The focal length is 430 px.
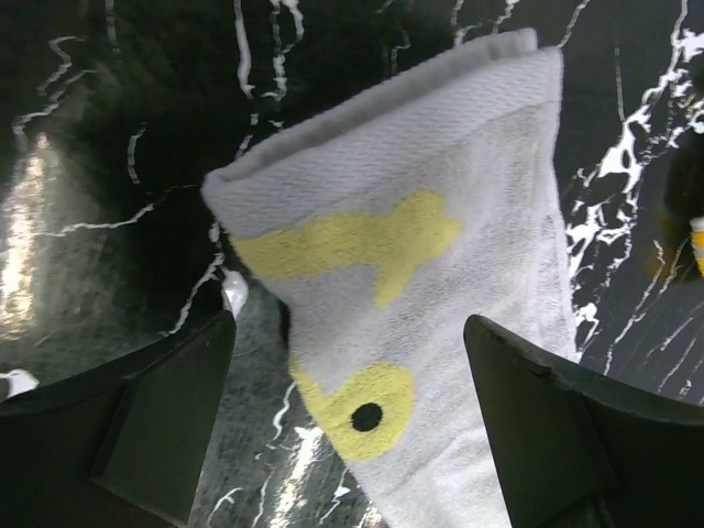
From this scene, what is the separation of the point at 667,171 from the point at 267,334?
0.650 ft

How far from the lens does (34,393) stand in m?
0.076

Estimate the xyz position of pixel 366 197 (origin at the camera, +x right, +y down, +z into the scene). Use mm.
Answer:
(4, -21, 129)

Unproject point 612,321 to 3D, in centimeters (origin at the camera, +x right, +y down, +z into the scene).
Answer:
(14.5, 3.0, 23.8)

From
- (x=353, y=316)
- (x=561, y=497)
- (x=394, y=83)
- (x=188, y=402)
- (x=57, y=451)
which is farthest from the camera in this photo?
(x=353, y=316)

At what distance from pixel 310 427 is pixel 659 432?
0.155 metres

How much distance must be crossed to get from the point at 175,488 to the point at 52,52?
0.110 meters

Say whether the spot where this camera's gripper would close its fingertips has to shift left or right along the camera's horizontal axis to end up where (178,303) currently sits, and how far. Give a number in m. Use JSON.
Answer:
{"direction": "left", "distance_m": 0.057}

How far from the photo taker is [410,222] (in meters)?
0.141

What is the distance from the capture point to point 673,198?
21.1 centimetres

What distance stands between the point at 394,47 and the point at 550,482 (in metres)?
0.124

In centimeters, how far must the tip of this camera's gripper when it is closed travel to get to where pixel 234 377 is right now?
5.2

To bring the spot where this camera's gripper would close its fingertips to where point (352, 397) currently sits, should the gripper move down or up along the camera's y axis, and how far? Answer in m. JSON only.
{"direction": "down", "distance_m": 0.033}

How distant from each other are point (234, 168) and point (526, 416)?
0.098 m

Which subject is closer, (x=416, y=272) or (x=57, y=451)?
(x=57, y=451)

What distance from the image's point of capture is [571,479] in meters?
0.078

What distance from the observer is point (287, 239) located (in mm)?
126

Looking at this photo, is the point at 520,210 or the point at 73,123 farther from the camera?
the point at 520,210

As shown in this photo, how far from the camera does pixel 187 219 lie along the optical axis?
133mm

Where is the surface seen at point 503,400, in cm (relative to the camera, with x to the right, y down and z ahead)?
(4.0, 3.5, 11.3)

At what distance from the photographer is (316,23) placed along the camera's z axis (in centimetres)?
12.2

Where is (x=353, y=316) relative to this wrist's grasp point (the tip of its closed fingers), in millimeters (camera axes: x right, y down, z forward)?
(2, -2, 2)

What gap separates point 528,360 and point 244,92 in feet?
0.344

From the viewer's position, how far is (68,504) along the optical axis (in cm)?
6.7

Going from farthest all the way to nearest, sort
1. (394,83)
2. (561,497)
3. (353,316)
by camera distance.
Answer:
(353,316), (394,83), (561,497)

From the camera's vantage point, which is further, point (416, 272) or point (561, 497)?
point (416, 272)

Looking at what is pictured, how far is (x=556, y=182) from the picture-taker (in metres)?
0.179
